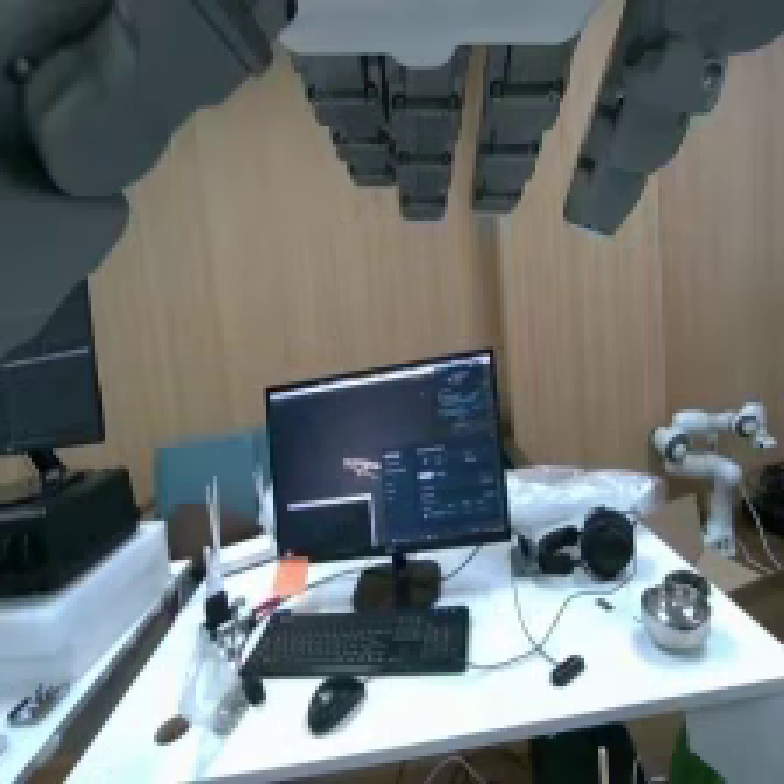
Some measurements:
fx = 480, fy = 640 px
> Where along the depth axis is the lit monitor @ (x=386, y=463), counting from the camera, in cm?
Close to 111 cm.
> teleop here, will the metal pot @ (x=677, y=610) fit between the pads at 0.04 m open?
no
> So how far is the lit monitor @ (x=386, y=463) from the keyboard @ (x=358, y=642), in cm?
About 30 cm, straight-line.
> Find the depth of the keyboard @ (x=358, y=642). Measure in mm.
About 965 mm.
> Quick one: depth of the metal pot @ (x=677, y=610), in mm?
It's roughly 845 mm from the lens.
